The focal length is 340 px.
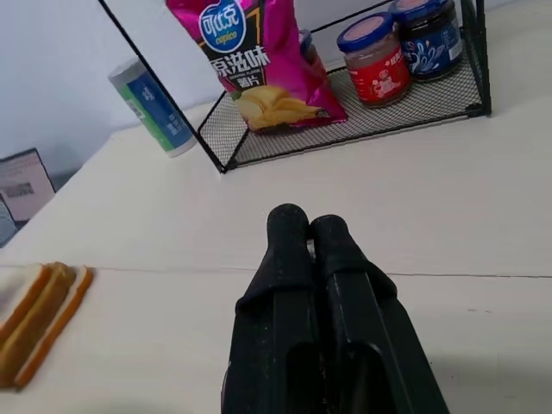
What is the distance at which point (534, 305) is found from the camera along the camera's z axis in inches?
7.13

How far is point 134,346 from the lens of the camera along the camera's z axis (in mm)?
307

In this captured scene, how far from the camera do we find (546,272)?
0.190m

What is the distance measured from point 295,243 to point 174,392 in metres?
0.229

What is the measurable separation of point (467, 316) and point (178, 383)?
8.17 inches

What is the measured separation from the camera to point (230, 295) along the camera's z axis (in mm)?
294

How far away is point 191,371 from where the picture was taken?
25.8 centimetres

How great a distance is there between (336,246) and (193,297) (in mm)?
260

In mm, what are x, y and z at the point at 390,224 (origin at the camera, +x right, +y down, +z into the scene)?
(94, 13, 266)

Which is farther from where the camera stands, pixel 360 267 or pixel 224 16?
pixel 224 16

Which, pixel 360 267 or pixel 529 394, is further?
pixel 529 394

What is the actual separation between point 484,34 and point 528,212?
5.41 inches

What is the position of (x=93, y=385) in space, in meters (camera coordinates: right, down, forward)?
(-0.158, 0.158, 0.296)

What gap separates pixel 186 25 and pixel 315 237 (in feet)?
1.125

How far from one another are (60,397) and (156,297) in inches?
4.66

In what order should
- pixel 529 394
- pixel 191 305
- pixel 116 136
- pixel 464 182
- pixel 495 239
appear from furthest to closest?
pixel 116 136
pixel 191 305
pixel 464 182
pixel 495 239
pixel 529 394

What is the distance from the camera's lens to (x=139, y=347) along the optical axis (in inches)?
11.93

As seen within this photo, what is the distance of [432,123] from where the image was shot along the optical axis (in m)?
0.323

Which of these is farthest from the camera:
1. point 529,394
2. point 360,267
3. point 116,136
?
point 116,136

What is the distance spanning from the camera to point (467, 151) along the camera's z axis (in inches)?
11.04

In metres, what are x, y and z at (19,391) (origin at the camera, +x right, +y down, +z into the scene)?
(-0.256, 0.186, 0.339)

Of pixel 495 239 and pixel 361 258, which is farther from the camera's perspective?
pixel 495 239

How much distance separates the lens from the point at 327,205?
31.5 cm
